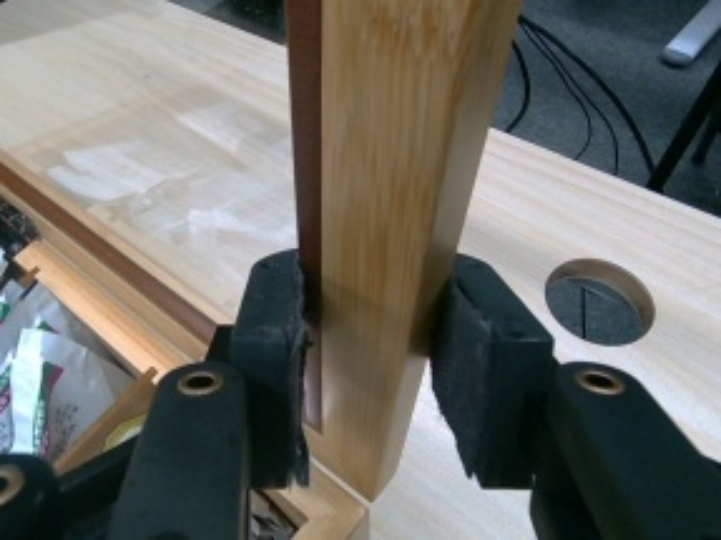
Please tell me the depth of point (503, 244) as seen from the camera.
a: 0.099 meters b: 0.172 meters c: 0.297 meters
c
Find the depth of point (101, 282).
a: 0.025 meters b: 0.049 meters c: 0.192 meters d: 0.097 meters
c
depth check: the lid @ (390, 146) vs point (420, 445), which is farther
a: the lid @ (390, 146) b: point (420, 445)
b
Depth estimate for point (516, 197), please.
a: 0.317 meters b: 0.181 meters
a
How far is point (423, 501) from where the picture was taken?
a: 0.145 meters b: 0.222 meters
b
